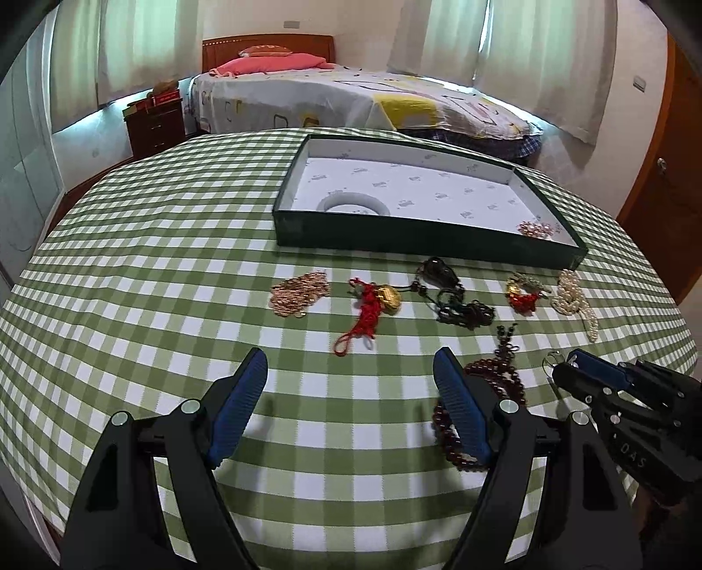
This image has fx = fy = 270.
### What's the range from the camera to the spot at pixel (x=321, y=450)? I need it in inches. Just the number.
4.6

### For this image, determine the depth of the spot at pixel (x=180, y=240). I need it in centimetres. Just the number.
21.5

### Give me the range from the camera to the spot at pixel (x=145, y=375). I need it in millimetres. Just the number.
128

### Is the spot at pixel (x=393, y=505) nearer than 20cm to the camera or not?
Yep.

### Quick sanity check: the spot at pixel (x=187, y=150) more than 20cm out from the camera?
Yep.

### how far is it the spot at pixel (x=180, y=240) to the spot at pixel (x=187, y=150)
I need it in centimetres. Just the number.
30.4

